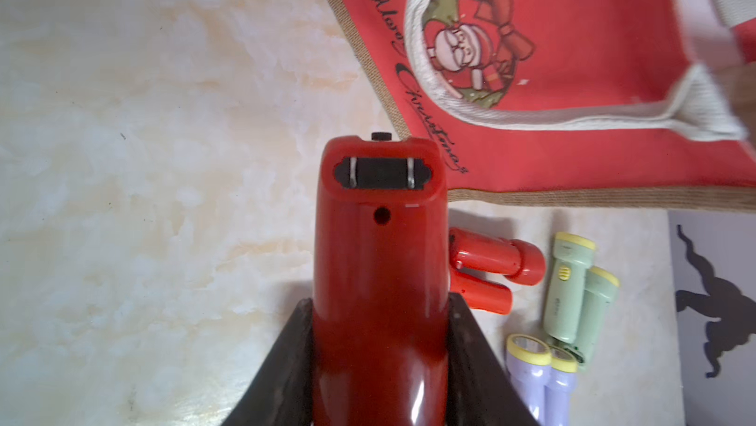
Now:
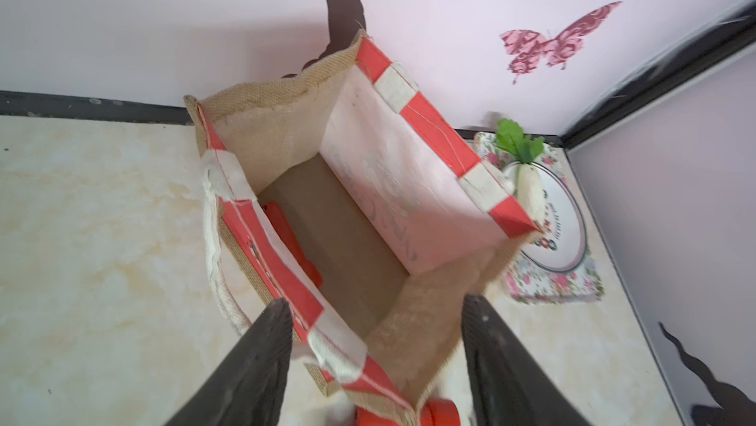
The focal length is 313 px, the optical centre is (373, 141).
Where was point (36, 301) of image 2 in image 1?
[88, 19]
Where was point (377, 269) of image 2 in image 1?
hidden
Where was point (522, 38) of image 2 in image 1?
out of view
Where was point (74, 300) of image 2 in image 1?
[140, 34]
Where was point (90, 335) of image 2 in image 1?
[167, 84]
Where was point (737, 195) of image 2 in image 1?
out of view
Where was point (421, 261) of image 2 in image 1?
hidden
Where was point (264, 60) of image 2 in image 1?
out of view
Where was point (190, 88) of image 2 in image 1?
out of view
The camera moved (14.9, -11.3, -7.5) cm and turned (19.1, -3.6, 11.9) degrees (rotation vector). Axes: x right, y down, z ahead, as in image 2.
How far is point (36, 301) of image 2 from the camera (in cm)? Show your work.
Match in image 1: (88, 19)
Lens distortion: small, but non-square pixels can throw off triangulation
Depth ≈ 31.7 cm
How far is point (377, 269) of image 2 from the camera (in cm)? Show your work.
Match in image 1: hidden, so can't triangulate
Depth ≈ 43.7 cm
